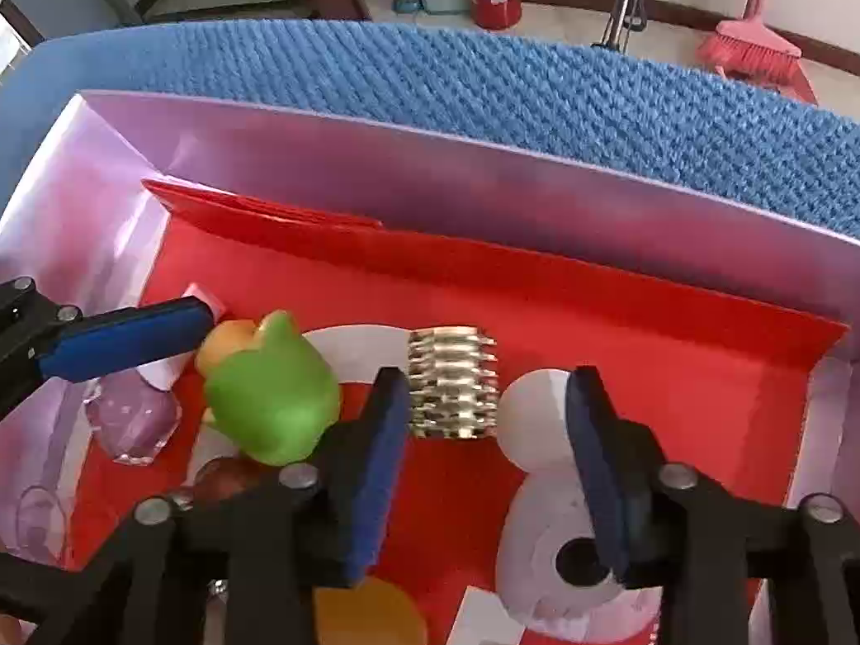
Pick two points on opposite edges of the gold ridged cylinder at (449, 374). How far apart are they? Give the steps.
Actual span ≈ 3.2 cm
Endpoints: (445, 325), (456, 439)
Span in pixels = √((456 − 445)² + (439 − 325)²) = 115 px
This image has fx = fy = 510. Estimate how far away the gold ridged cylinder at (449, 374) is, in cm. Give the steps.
Depth = focal length × actual span / span in pixels = 510 × 3.2 / 115 = 14.2 cm
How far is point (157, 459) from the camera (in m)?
0.157
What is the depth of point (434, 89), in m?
0.208
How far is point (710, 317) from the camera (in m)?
0.129
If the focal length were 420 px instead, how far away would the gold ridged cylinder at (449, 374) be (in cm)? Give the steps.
Depth = focal length × actual span / span in pixels = 420 × 3.2 / 115 = 11.7 cm
